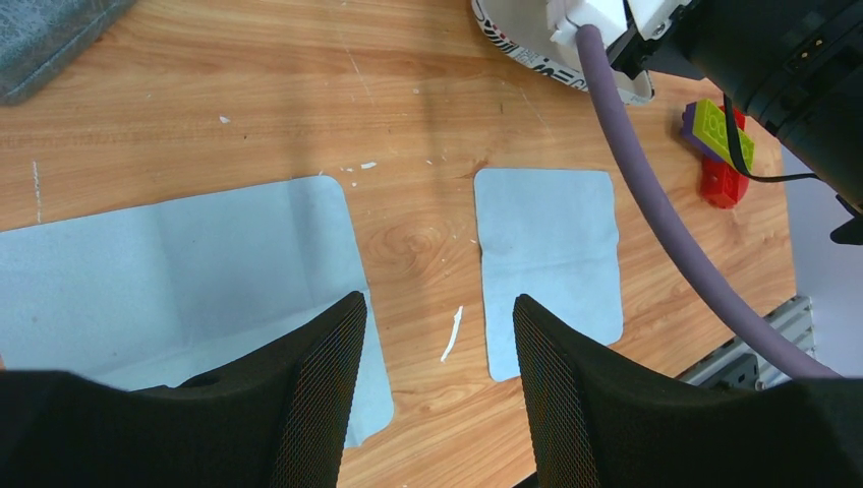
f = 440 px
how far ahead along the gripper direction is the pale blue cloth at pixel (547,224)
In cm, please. Around 12.8 centimetres
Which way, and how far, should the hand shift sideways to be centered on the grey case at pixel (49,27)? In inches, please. Left: 4.7 inches
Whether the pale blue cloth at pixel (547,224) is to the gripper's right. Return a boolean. True
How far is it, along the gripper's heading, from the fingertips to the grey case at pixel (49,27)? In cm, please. Around 5.4 centimetres
